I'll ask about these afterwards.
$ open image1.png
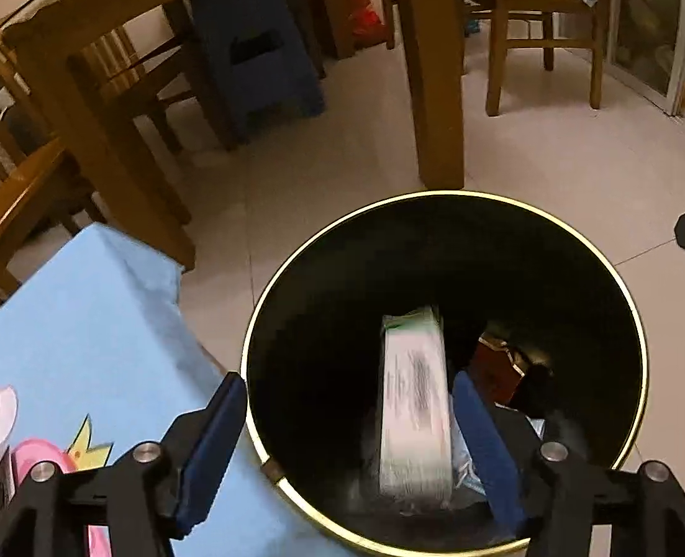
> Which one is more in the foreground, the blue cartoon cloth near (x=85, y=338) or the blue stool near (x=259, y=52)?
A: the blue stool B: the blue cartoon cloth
B
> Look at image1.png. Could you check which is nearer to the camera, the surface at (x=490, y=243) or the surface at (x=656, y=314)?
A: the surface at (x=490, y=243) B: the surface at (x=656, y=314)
A
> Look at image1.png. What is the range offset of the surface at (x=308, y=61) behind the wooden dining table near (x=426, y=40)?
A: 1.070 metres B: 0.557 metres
B
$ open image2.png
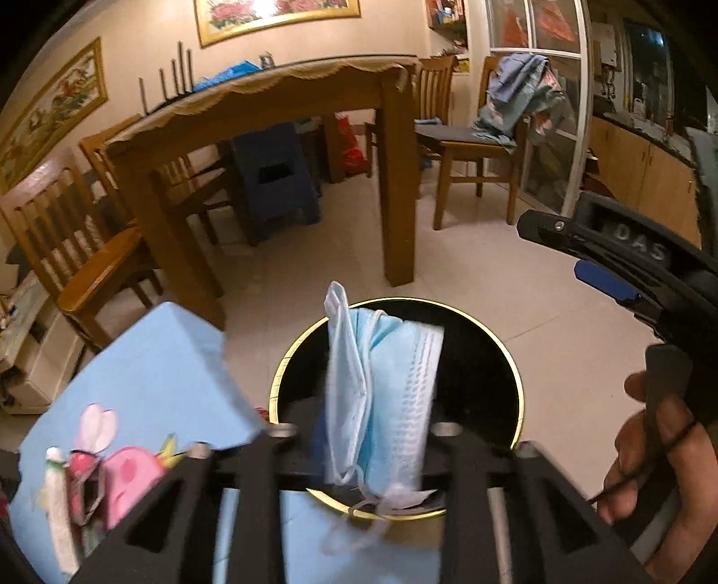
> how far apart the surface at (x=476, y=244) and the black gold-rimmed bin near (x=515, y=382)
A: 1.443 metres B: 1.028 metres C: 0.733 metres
B
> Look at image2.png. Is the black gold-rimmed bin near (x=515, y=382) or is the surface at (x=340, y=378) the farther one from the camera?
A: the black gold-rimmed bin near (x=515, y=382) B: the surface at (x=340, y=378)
A
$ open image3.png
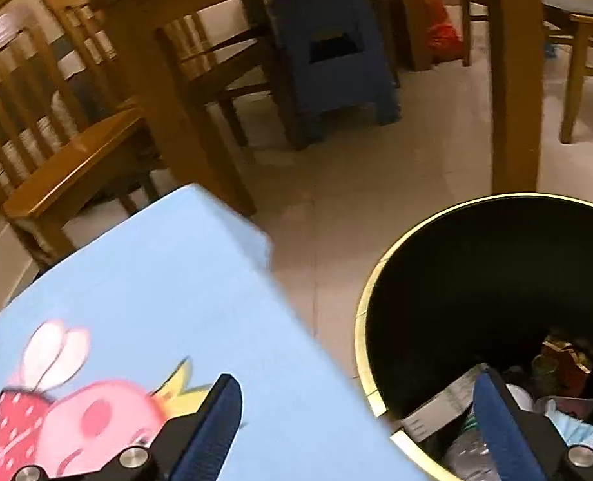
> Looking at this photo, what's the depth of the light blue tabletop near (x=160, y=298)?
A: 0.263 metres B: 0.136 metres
A
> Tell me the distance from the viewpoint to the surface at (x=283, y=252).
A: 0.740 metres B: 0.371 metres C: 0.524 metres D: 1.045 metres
D
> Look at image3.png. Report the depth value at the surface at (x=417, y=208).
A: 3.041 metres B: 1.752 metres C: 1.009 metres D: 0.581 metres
C
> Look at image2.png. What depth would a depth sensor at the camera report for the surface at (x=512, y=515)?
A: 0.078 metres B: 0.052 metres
B
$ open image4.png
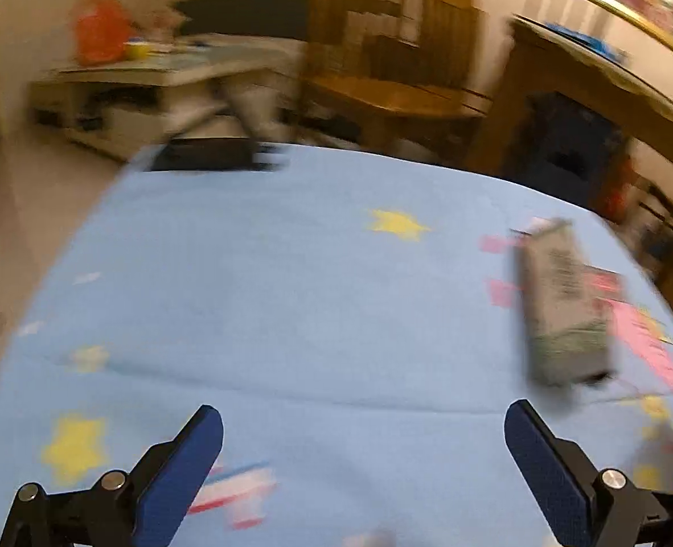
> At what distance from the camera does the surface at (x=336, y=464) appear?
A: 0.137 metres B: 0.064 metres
A
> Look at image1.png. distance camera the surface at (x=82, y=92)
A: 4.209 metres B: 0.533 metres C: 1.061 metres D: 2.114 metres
B
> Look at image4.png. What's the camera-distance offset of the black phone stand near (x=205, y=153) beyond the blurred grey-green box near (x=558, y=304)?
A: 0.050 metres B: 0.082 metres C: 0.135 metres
C
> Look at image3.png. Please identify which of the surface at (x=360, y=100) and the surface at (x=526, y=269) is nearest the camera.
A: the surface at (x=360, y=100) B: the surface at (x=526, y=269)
B
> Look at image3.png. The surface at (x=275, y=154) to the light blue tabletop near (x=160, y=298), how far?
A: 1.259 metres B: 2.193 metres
A
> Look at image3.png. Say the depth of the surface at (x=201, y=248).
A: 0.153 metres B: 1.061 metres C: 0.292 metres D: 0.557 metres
C
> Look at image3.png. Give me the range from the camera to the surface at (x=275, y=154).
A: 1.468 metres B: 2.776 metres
A
